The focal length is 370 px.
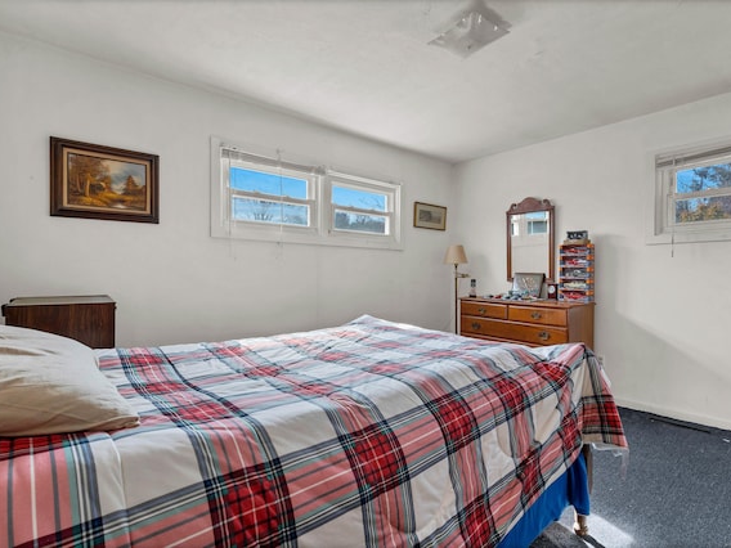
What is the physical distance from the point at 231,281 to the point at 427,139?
92.1 inches

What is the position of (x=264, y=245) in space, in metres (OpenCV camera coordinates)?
(-0.83, -0.24, 3.03)

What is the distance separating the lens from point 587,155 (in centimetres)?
353

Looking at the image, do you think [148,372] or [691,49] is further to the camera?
[691,49]

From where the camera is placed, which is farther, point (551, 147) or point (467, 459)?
point (551, 147)

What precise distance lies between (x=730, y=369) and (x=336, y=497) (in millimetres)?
3415

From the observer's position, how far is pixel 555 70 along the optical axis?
2439mm

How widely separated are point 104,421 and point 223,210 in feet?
7.45

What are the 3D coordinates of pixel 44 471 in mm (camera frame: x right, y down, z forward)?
(-548, 336, 621)

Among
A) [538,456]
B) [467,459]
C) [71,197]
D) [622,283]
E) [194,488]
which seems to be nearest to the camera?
[194,488]

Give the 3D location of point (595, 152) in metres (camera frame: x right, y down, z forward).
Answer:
(2.12, -1.13, 3.49)

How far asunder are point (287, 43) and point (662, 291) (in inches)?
134

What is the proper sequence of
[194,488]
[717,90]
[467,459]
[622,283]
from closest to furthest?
[194,488] → [467,459] → [717,90] → [622,283]

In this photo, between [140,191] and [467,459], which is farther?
[140,191]

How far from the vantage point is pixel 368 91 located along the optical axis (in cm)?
272

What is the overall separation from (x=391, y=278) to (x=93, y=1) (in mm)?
3054

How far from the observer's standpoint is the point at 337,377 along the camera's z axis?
4.31ft

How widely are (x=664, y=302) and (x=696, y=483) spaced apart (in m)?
1.52

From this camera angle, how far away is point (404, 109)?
3.03m

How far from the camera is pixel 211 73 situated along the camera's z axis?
2456 millimetres

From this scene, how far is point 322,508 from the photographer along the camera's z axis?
0.83 metres

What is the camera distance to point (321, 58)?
7.47 feet

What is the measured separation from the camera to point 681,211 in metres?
3.09
